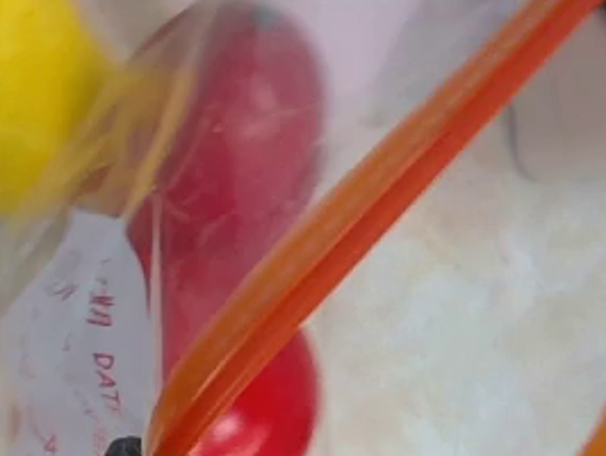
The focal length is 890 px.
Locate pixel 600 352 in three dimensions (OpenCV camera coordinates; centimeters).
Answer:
(15.5, 6.7, 49.9)

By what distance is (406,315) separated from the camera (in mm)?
438

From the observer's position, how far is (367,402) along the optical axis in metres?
0.418

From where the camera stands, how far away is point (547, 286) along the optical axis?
488 millimetres

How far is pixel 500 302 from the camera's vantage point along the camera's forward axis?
1.540ft

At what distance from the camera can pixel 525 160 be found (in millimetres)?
488

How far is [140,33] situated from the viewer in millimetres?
372

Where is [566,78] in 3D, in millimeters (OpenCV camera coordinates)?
(120, -68, 456)

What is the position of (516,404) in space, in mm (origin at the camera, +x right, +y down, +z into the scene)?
(106, 89, 463)

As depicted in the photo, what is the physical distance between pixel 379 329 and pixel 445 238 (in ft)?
0.202

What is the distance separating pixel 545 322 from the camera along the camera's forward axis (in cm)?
48.2

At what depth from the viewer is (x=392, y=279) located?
17.25 inches

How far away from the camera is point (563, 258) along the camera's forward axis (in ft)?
1.630
